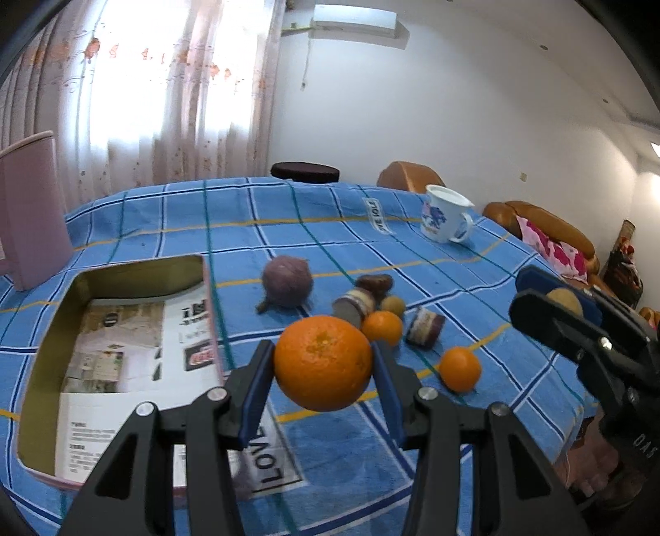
If a tool sweeps the white mug rightward in the camera image, does the white mug get closer to the purple round fruit near (287, 281)?
A. no B. yes
-> A.
Turning the picture 90 degrees clockwise into portrait, which half would hold the white mug, the bottom or top?
A. bottom B. top
-> A.
If a ripple spread out evenly in all directions from the camera, which object would it pass second, the purple round fruit near (287, 281) or the white mug?
A. the white mug B. the purple round fruit
-> A.
In a depth map from this camera where larger values mean farther, would the purple round fruit near (287, 281) have a larger value than the white mug?
A. yes B. no
-> B.
